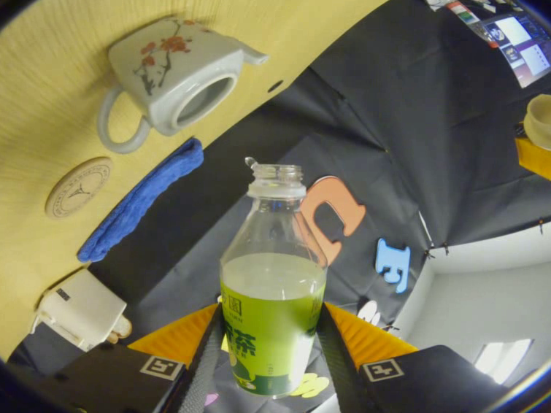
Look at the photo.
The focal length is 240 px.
[request] From this vantage point, how far off is the point at x=133, y=166 (cm)?
[reply] It's 30.9 cm away.
[request] I'd like the distance from the camera to the point at x=295, y=148. Report lengths in cm.
[reply] Approximately 84.4 cm.
[request] Less than 60 cm between the lens and the point at x=380, y=212? Write 1 for yes and 0 for no.
[reply] 0
[request] How much is the distance from the point at x=176, y=101 to the point at x=295, y=148 (cm)?
[reply] Roughly 78.7 cm.
[request] The point at x=176, y=101 — depth (cm)?
[reply] Somewhere near 9.0 cm.
